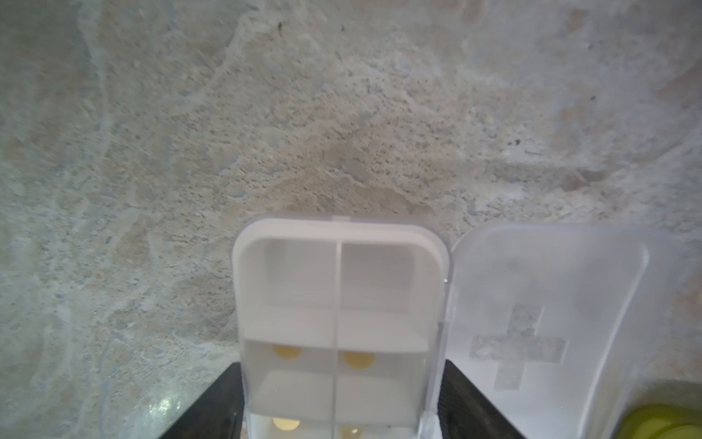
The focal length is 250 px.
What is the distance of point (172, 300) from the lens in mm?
100

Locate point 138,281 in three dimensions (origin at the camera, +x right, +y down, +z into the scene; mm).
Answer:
(-81, 19, 99)

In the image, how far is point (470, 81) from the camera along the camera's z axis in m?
0.080

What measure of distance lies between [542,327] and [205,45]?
0.519 feet

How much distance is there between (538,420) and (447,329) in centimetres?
6.4

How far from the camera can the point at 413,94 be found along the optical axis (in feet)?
0.267

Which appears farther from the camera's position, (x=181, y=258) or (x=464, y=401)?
(x=181, y=258)

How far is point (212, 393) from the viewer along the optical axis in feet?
0.244

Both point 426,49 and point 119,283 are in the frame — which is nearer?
point 426,49

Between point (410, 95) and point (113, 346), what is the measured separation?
15.2cm

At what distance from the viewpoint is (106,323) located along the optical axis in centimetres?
10.3

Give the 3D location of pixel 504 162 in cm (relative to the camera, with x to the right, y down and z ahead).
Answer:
(5.8, -2.2, 8.6)

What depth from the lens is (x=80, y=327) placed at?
0.340 feet

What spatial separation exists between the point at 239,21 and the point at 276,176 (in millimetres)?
46

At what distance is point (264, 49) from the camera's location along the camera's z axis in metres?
0.079

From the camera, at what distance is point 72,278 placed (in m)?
0.099
